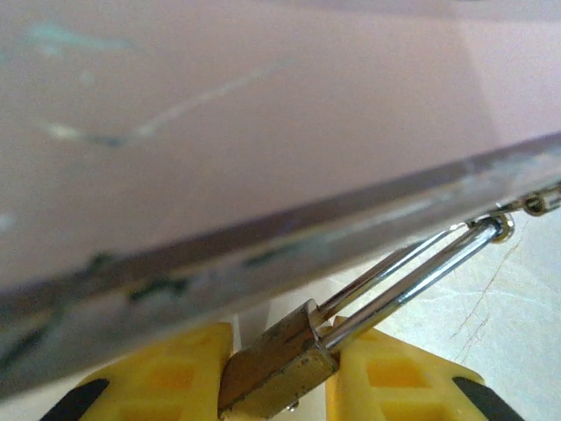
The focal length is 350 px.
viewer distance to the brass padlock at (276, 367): 7.2 cm
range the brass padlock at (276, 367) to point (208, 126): 9.3 cm
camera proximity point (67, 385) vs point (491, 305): point (67, 385)
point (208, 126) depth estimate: 13.2 cm
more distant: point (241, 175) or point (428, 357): point (241, 175)
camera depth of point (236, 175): 13.2 cm
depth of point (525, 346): 13.2 cm
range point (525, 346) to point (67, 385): 15.8 cm
